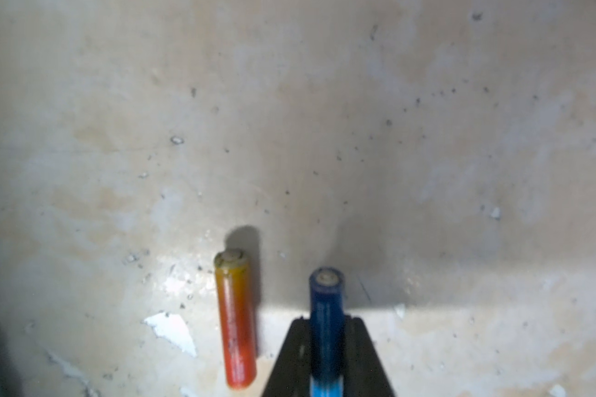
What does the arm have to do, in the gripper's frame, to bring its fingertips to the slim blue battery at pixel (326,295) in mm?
3 mm to the right, 19 mm up and 2 mm back to reach the slim blue battery.
